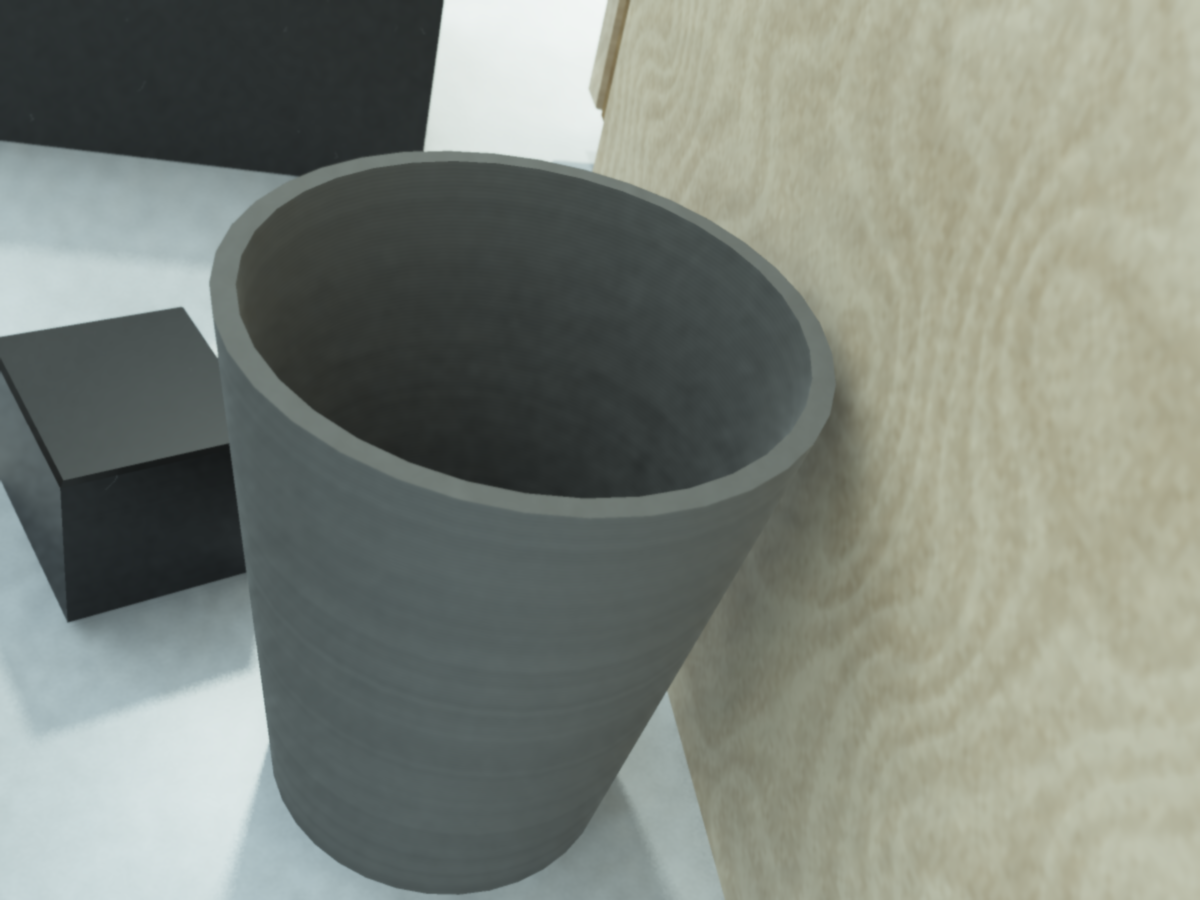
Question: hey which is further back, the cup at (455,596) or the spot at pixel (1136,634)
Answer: The cup at (455,596).

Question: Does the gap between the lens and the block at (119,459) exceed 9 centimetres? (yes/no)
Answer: Yes.

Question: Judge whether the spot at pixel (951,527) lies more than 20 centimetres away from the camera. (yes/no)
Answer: No.

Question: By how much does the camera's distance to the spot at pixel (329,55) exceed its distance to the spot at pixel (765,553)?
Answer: Around 13.1 centimetres.

